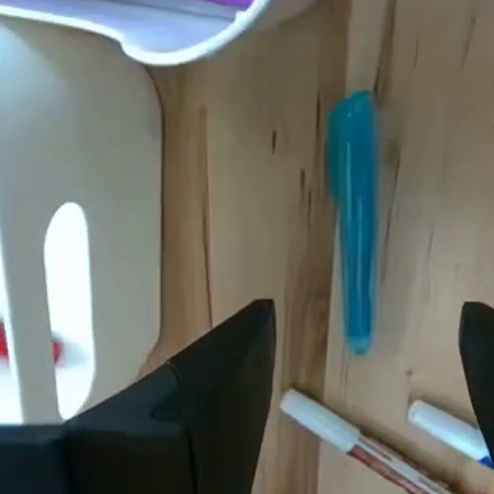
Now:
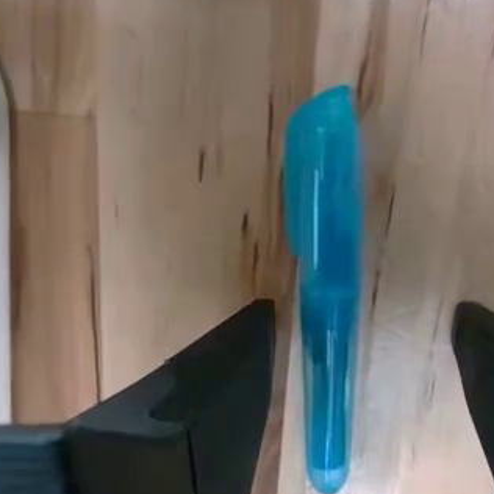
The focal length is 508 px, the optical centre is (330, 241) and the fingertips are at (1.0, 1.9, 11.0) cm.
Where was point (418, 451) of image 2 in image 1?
[422, 322]
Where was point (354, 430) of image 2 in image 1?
[376, 313]
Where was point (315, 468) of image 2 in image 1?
[350, 335]
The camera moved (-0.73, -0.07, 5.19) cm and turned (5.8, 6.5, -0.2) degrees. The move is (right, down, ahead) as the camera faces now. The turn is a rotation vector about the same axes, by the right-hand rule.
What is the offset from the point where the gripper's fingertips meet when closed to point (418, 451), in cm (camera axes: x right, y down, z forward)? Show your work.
In image 1: (422, 322)
Lens distortion: small
Corrected for the turn = (422, 322) rotated by (-5.8, -6.5, 0.2) degrees = (364, 375)
Shift in y = 375 - 451 = -76 px
Pixels from centre = 375 - 241 = 134 px
Depth = (focal length * move down - pixels from centre * move ahead) / shift = (508 * (-0.07) - 134 * 5.19) / (-76) = (-35.56 - 695.46) / (-76) = -731.02 / (-76) = 9.6 cm
Right of the camera = (x - centre x) * depth / focal length = (418 - 330) * 9.6 / 508 = 1.7 cm
Down from the camera = (y - centre y) * depth / focal length = (451 - 241) * 9.6 / 508 = 4.0 cm
From the fingertips = (right, down, depth) - fingertips = (1.7, 4.0, 9.6) - (1.0, 1.9, 11.0) = (0.7, 2.1, -1.4) cm
Between the fingers? maybe
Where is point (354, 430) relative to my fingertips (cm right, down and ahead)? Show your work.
In image 1: (376, 313)
Lens distortion: small
Corrected for the turn = (376, 313) rotated by (-5.8, -6.5, 0.2) degrees = (318, 366)
Shift in y = 366 - 430 = -64 px
Pixels from centre = 366 - 241 = 125 px
Depth = (focal length * move down - pixels from centre * move ahead) / shift = (508 * (-0.07) - 125 * 5.19) / (-64) = (-35.56 - 648.75) / (-64) = -684.31 / (-64) = 10.7 cm
Right of the camera = (x - centre x) * depth / focal length = (354 - 330) * 10.7 / 508 = 0.5 cm
Down from the camera = (y - centre y) * depth / focal length = (430 - 241) * 10.7 / 508 = 4.0 cm
From the fingertips = (right, down, depth) - fingertips = (0.5, 4.0, 10.7) - (1.0, 1.9, 11.0) = (-0.5, 2.1, -0.3) cm
Between the fingers? no
